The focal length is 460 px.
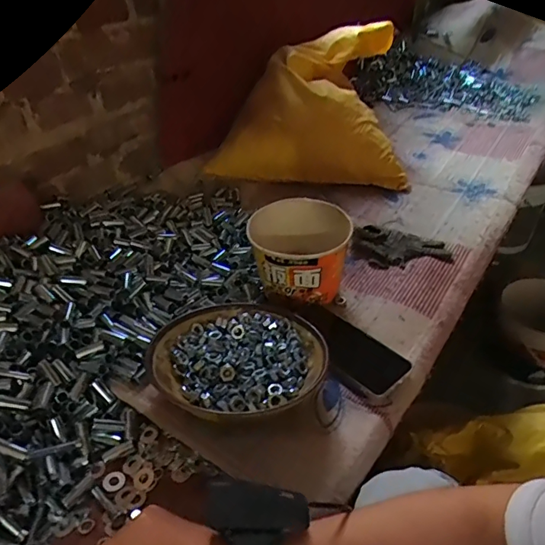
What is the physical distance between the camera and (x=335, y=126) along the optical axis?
886mm

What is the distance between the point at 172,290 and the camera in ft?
2.109

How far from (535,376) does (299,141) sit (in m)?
0.773

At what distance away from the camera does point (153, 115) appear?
0.894 metres

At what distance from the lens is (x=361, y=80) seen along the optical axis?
143.1 cm

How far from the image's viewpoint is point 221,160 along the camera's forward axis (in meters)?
1.013

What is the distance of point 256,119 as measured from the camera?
95.7cm

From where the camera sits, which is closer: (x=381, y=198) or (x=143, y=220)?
(x=143, y=220)

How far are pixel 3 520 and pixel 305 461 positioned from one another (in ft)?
0.921

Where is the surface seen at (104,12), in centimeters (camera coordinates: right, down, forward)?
(-27.3, -42.3, 75.4)

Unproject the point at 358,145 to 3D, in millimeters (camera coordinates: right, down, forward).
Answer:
(165, -243, 886)

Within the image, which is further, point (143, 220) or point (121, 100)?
point (121, 100)

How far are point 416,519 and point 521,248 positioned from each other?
1385 mm

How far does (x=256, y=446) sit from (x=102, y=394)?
191 millimetres

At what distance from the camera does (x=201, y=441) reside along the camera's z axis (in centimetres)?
47.5

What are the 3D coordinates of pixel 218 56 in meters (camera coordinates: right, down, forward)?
(-0.101, -0.406, 0.873)

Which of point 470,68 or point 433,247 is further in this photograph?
point 470,68

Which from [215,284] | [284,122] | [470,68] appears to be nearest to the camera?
[215,284]

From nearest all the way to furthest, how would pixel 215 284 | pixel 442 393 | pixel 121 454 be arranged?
pixel 121 454 < pixel 215 284 < pixel 442 393

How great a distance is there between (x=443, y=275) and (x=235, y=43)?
0.563 metres

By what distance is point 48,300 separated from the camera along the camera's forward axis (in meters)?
0.572

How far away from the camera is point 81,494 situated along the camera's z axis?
1.501 feet

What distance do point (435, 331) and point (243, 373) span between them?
27.2 centimetres
